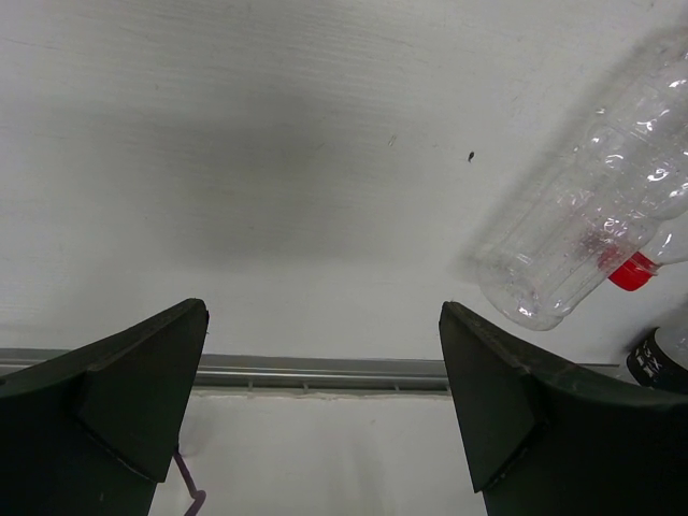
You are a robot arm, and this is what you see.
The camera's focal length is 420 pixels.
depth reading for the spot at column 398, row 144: 24 cm
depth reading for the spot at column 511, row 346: 10 cm
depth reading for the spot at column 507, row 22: 20 cm
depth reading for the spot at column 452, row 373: 13 cm
